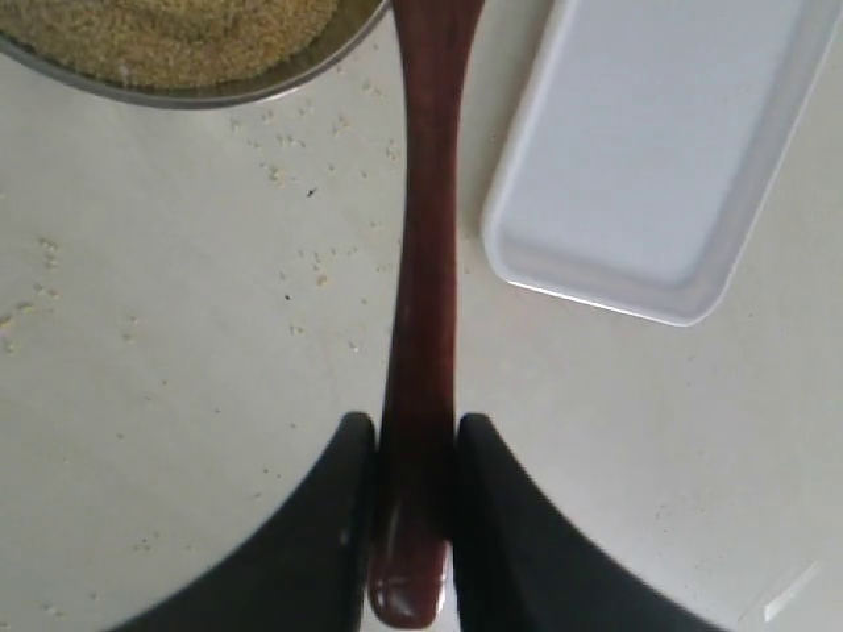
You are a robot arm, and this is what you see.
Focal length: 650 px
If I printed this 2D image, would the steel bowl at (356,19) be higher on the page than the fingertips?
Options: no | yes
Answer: yes
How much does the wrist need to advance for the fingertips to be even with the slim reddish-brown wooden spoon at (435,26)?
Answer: 0.012 metres
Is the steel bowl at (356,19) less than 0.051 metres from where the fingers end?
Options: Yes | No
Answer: No
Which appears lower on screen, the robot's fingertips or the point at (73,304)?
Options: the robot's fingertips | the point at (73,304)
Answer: the robot's fingertips
